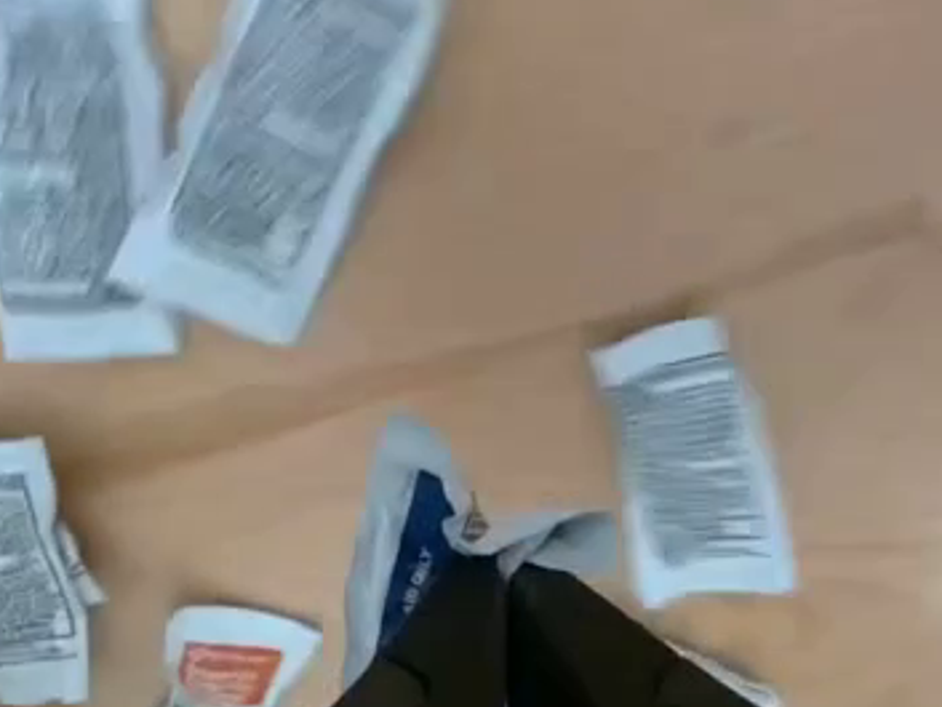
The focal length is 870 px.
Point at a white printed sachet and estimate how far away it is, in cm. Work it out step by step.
Position in the image: (703, 518)
Edge pixels: (622, 478), (766, 451)
Apparent size = √((766 − 622)² + (478 − 451)²) = 147 px
Real size ≈ 2.7 cm
Distance from the camera = focal length × real size / apparent size = 870 × 2.7 / 147 = 16.0 cm
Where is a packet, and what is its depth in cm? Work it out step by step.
Position in the image: (310, 81)
Edge pixels: (197, 83), (378, 156)
Apparent size = √((378 − 197)² + (156 − 83)²) = 195 px
Real size ≈ 2.8 cm
Distance from the camera = focal length × real size / apparent size = 870 × 2.8 / 195 = 12.5 cm
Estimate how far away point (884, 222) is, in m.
0.139
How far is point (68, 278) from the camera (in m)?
0.135
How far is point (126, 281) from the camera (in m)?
0.136
